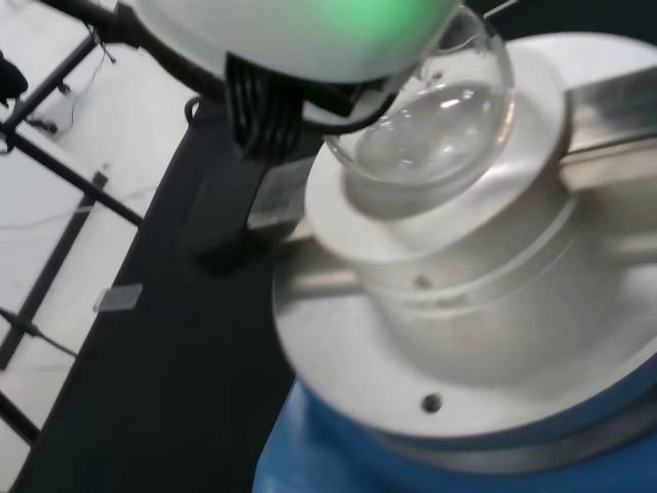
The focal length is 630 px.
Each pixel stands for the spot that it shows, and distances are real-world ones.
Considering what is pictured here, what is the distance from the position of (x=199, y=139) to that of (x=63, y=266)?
1.723 m

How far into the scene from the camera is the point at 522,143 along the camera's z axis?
0.154 metres

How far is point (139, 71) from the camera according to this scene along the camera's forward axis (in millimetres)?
2711

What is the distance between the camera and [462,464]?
170mm

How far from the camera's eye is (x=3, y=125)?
65.1cm

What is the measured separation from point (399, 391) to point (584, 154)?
7.5 centimetres

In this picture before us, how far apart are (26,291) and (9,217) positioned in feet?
0.866

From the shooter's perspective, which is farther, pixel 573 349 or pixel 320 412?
pixel 320 412

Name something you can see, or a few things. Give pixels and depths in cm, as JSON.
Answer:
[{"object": "metal block", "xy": [463, 299], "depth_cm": 16.4}]

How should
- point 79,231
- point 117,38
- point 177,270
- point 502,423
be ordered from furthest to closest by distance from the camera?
1. point 79,231
2. point 117,38
3. point 177,270
4. point 502,423

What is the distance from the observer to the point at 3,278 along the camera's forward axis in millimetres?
2064

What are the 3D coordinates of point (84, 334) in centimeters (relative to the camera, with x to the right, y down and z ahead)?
(-68.1, 24.0, 174.4)

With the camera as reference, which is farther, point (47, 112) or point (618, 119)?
point (47, 112)

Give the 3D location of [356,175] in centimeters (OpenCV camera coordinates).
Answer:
(0.7, -2.1, 18.1)

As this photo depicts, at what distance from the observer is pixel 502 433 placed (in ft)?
0.487

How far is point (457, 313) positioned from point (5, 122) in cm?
61.8

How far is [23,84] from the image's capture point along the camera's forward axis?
2.771 meters

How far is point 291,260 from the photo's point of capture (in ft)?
0.708
